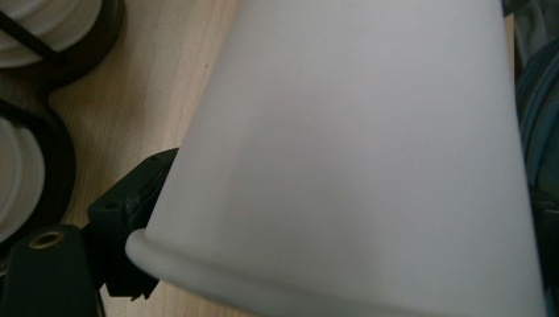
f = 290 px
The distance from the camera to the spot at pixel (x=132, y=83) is 17.0 centimeters.
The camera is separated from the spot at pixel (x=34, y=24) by 13.3 centimeters.
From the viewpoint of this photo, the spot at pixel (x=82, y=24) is 15.3 centimeters away.
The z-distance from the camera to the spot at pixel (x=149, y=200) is 7.6 centimeters.
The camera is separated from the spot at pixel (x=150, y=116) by 16.9 centimeters.
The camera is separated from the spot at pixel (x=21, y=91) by 15.1 centimeters.
